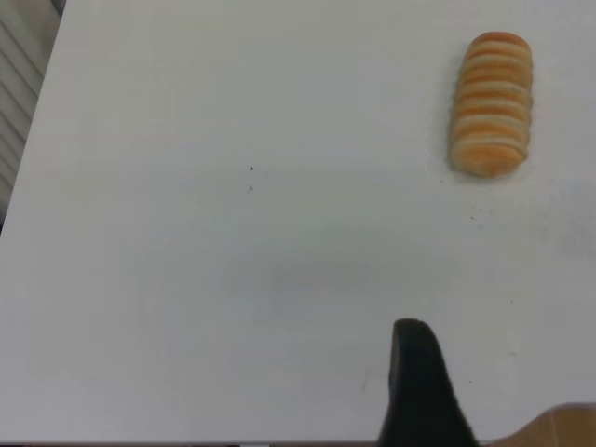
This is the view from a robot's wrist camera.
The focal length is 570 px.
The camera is 16.9 inches above the table.
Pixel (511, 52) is 1.5 inches above the table.
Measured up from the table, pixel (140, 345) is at 0.0 inches.
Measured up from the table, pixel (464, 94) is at 1.1 inches.
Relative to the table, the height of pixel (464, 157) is 1.0 inches.
